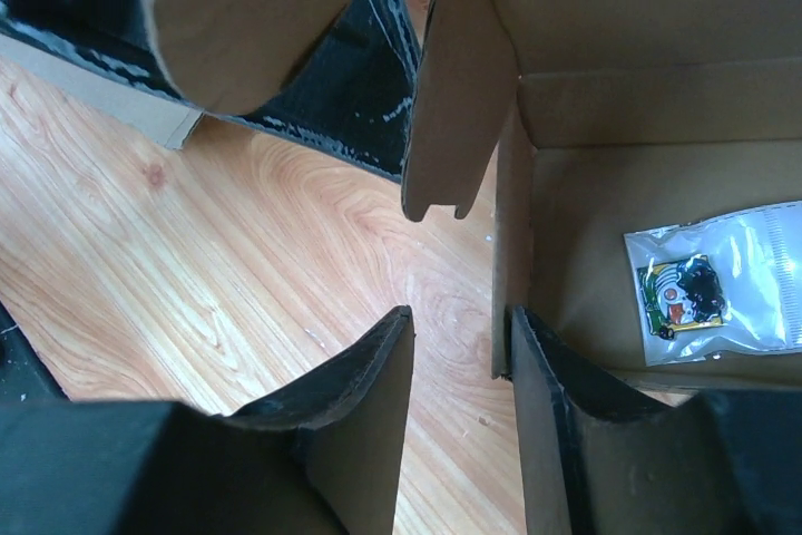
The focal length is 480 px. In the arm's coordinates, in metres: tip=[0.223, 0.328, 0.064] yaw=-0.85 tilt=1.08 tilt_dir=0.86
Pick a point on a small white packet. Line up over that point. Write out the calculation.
Small white packet: at (742, 279)
Going straight down, the gripper lands at: (478, 330)
Gap right in the picture ≈ 0.099 m
Gap up in the picture ≈ 0.016 m
Picture right, in the arm's axes = (cos(yaw), sin(yaw)) = (cos(-0.85), sin(-0.85)) = (0.660, -0.751)
Picture up, in the arm's axes = (-sin(yaw), cos(yaw)) = (0.751, 0.660)
Move = gap right * picture right + gap up * picture up = 0.099 * (0.660, -0.751) + 0.016 * (0.751, 0.660) = (0.077, -0.064) m
Goal = tip + move = (0.223, 0.328) + (0.077, -0.064) = (0.300, 0.264) m
Distance to move = sqrt(0.077^2 + (-0.064)^2) = 0.100 m
Lined up before the move (within 0.02 m)? 0.100 >= 0.02, so no
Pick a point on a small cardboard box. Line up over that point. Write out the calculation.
Small cardboard box: at (686, 110)
Going straight down, the gripper lands at: (478, 330)
Gap right in the picture ≈ 0.082 m
Gap up in the picture ≈ 0.073 m
Picture right, in the arm's axes = (cos(yaw), sin(yaw)) = (cos(-0.85), sin(-0.85)) = (0.660, -0.751)
Picture up, in the arm's axes = (-sin(yaw), cos(yaw)) = (0.751, 0.660)
Move = gap right * picture right + gap up * picture up = 0.082 * (0.660, -0.751) + 0.073 * (0.751, 0.660) = (0.109, -0.013) m
Goal = tip + move = (0.223, 0.328) + (0.109, -0.013) = (0.332, 0.315) m
Distance to move = sqrt(0.109^2 + (-0.013)^2) = 0.110 m
Lined up before the move (within 0.02 m)? 0.110 >= 0.02, so no
